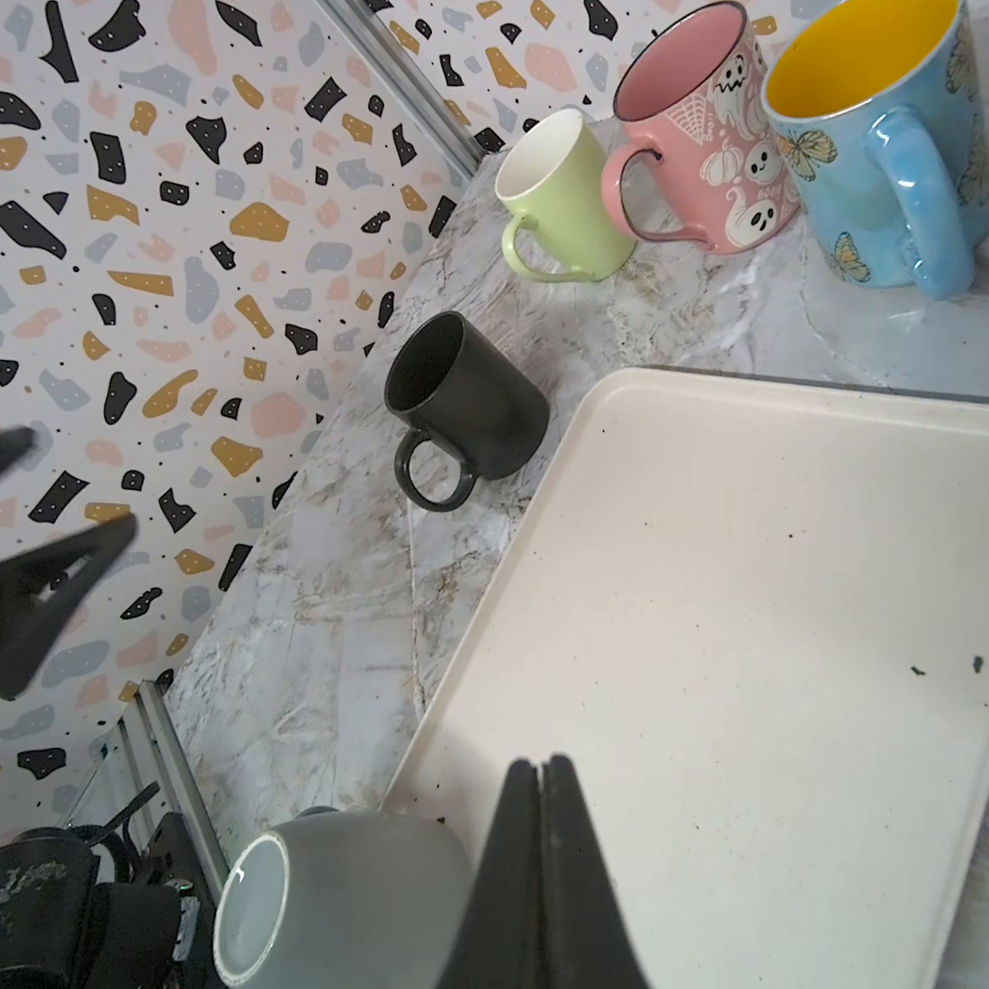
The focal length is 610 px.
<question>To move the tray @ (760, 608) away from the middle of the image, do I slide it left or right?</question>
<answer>right</answer>
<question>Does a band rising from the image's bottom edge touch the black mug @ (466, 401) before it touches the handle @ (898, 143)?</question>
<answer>yes</answer>
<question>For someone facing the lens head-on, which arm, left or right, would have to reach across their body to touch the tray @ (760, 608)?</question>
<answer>right</answer>
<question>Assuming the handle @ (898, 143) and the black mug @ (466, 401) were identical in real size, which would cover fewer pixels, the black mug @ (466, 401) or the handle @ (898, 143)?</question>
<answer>the black mug</answer>
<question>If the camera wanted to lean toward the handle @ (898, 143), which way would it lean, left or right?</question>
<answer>right</answer>
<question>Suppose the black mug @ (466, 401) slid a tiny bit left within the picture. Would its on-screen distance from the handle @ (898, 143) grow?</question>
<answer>yes</answer>
